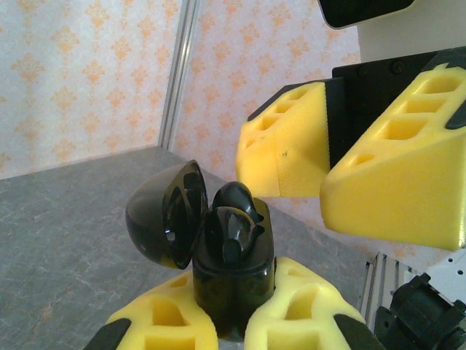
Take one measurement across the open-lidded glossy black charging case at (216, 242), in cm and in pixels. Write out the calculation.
True span ~ 4.2 cm
Edge pixels: (153, 176), (269, 297)
Span in pixels = sqrt((269 - 153)**2 + (297 - 176)**2) = 168 px
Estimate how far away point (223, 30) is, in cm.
80.0
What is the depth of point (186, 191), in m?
0.08
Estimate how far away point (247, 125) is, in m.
0.13
